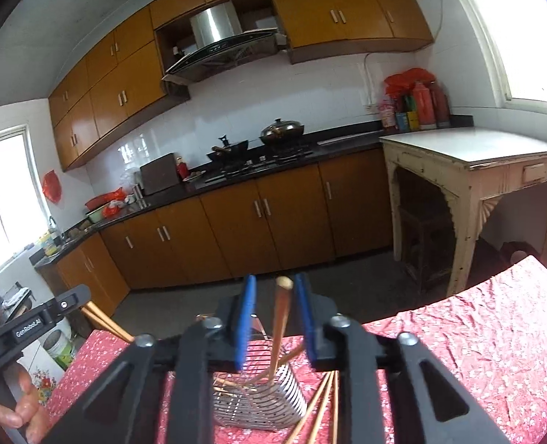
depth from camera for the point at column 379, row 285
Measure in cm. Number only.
117.3
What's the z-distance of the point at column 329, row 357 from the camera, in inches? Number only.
2.5
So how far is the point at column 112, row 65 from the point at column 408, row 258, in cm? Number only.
262.5
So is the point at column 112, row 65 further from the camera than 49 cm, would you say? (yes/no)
Yes
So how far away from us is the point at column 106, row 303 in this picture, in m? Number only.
1.463
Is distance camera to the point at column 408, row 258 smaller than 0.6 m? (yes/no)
No
